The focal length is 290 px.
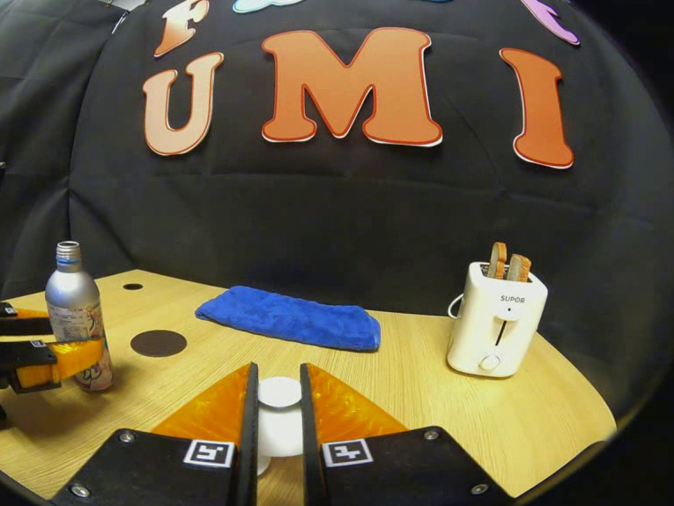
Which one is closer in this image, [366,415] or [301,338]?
[366,415]

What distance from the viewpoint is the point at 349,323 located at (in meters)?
0.508

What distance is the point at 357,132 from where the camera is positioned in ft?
1.666

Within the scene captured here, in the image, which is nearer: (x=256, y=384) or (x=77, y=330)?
(x=256, y=384)

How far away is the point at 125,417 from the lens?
194mm

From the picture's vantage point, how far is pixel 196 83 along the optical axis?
55.9 centimetres

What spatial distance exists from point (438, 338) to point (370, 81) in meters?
0.575

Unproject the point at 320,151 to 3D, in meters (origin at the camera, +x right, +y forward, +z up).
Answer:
(-0.027, 0.536, 0.232)

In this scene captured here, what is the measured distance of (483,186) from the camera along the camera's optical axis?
46.8 centimetres

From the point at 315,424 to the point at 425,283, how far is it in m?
0.513

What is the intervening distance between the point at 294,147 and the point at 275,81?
0.195 meters

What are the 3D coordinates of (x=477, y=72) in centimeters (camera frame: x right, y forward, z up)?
(30.6, 39.1, 38.3)

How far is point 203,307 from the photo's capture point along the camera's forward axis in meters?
0.508

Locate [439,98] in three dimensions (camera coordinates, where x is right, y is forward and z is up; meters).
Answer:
(0.213, 0.437, 0.322)

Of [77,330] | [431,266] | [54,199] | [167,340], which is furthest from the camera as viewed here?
[54,199]

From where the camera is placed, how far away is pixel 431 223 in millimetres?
524

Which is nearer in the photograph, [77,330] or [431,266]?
[77,330]

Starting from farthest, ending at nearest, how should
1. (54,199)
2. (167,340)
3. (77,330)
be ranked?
(54,199), (167,340), (77,330)

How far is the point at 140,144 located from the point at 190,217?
34.0 cm

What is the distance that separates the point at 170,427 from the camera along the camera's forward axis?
0.073 m

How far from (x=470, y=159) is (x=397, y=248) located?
244 millimetres

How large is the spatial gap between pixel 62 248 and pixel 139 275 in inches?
24.02

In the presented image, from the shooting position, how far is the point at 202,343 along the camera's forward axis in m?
0.409
